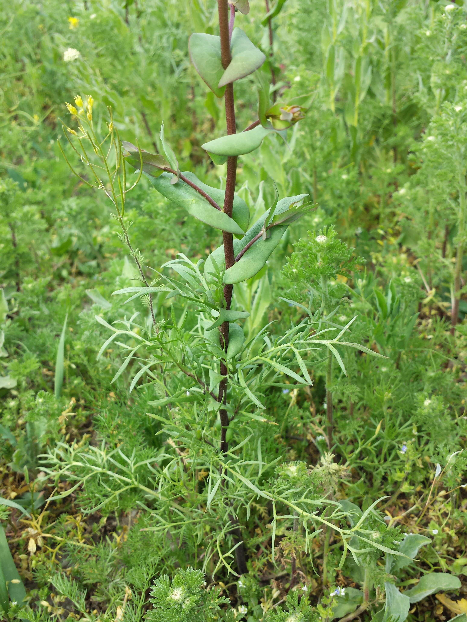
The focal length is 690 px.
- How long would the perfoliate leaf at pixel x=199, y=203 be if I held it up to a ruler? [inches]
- ~1.4 in.
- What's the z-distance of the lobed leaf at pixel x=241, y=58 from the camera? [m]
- ~0.206 m.
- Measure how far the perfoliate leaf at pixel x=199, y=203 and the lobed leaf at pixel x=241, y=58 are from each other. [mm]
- ~48 mm.
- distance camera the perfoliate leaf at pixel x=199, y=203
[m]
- ~0.229 m.
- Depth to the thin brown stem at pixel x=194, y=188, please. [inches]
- ~9.3 in.
